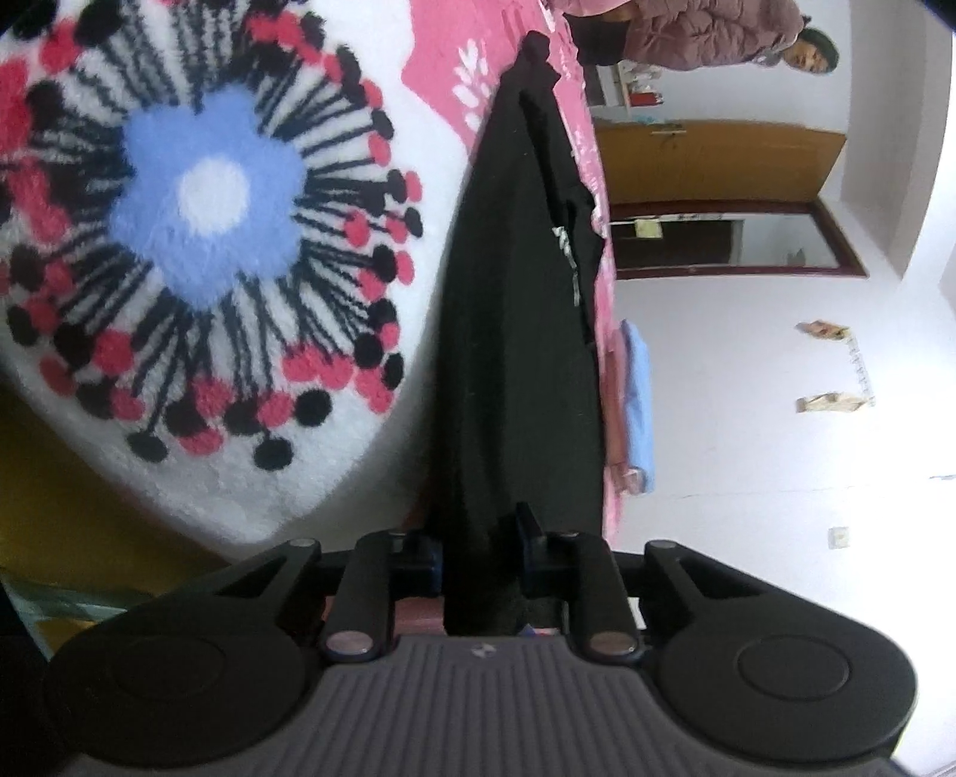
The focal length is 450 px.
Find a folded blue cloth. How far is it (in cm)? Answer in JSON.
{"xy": [636, 407], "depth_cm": 76.0}
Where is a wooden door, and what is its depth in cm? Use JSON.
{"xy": [717, 161], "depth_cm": 206.6}
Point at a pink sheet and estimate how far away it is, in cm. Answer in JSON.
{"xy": [435, 47], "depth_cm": 13.2}
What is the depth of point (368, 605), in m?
0.070
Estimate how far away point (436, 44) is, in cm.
13.2
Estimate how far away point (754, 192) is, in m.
2.269
